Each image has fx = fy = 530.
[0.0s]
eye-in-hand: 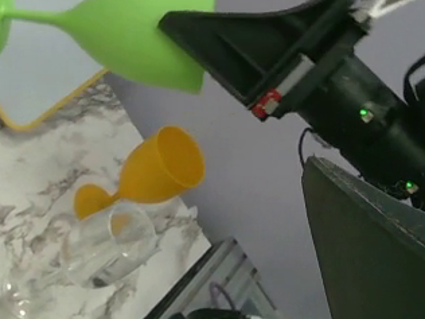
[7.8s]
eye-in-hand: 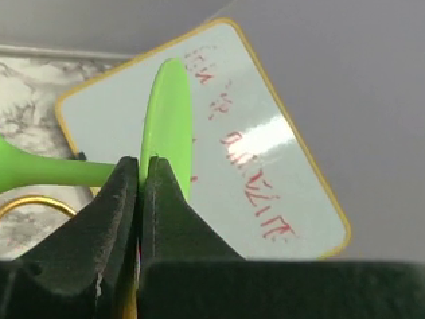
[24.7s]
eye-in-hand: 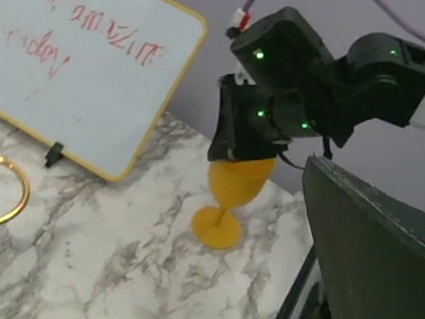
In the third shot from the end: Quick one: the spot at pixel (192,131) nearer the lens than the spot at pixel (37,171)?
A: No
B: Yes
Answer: A: No
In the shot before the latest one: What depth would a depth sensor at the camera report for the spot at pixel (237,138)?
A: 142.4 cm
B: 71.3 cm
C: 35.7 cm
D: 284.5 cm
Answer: B: 71.3 cm
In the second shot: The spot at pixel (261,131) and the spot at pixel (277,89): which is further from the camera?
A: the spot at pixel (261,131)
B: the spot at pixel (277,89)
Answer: B: the spot at pixel (277,89)
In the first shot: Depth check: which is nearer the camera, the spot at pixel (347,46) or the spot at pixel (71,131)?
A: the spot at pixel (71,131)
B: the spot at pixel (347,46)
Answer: B: the spot at pixel (347,46)
